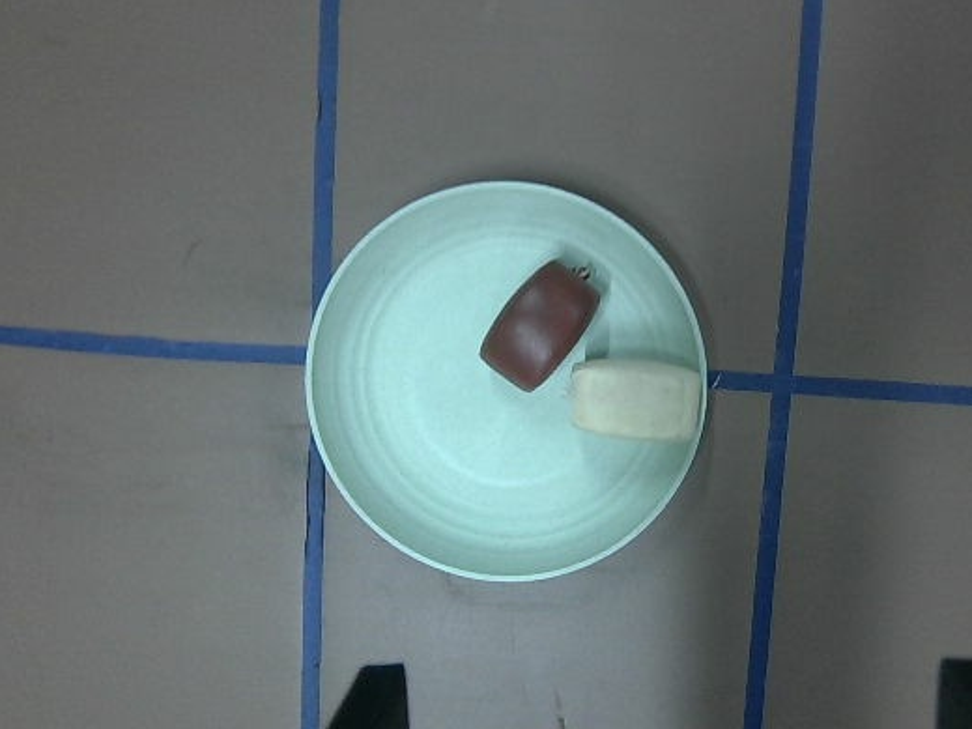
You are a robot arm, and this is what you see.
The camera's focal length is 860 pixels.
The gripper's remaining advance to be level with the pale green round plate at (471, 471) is 291mm.
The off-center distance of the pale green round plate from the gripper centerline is 79mm left.
